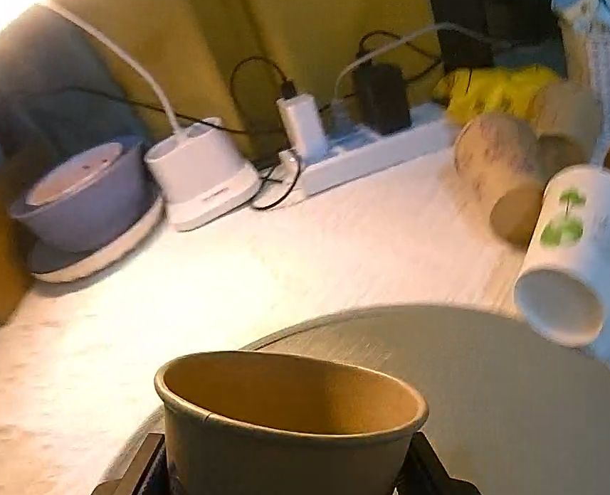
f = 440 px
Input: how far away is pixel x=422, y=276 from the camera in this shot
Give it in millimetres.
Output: Around 288 mm.
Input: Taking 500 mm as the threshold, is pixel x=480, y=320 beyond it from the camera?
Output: No.
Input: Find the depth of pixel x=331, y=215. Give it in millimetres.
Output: Around 382 mm.
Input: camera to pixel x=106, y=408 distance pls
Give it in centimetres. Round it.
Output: Around 26 cm.
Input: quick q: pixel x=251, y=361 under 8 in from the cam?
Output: Yes.
